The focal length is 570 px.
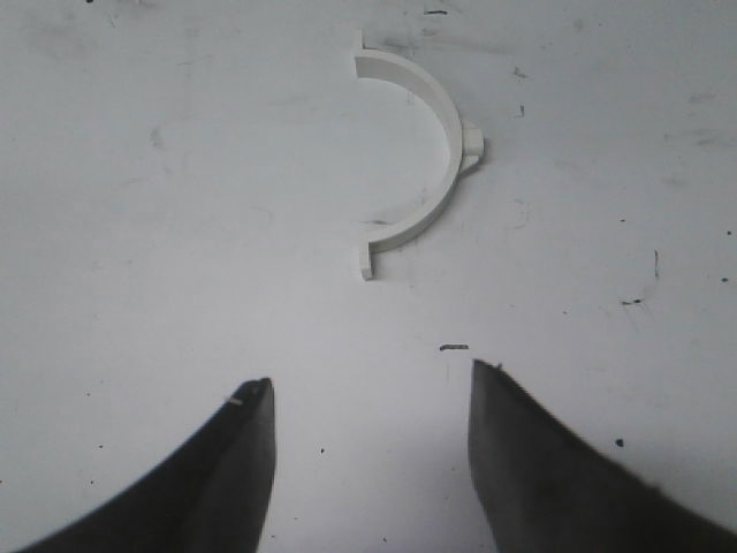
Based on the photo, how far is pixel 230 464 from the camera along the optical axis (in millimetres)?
83

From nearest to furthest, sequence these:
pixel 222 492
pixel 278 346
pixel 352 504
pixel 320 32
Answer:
pixel 222 492 → pixel 352 504 → pixel 278 346 → pixel 320 32

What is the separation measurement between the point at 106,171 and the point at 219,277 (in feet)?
0.330

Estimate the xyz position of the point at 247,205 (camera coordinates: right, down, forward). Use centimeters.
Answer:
(-7.0, -3.4, 33.5)

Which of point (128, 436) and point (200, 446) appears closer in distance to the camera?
point (200, 446)

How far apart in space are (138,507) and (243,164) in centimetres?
29.0

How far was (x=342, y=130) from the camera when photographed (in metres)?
0.346

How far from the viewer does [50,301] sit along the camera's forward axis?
0.326 metres

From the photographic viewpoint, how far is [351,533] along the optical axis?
281mm

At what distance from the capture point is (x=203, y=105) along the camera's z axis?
357 millimetres

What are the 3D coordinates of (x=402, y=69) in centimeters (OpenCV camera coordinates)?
(2.2, -11.4, 33.6)

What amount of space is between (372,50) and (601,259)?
17.8 centimetres

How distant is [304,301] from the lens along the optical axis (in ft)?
1.039

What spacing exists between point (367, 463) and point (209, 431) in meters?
0.214

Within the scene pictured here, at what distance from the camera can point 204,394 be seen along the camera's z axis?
0.305m

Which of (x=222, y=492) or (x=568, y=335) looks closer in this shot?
(x=222, y=492)

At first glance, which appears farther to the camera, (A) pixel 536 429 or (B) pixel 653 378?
(B) pixel 653 378

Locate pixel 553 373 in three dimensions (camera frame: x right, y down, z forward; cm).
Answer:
(9.8, 5.7, 29.6)

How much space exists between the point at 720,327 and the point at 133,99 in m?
0.364

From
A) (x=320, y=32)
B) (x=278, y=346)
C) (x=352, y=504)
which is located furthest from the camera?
(x=320, y=32)

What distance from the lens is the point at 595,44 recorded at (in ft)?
1.147

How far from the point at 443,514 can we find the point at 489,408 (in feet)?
0.682

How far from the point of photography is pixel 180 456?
8.4 centimetres
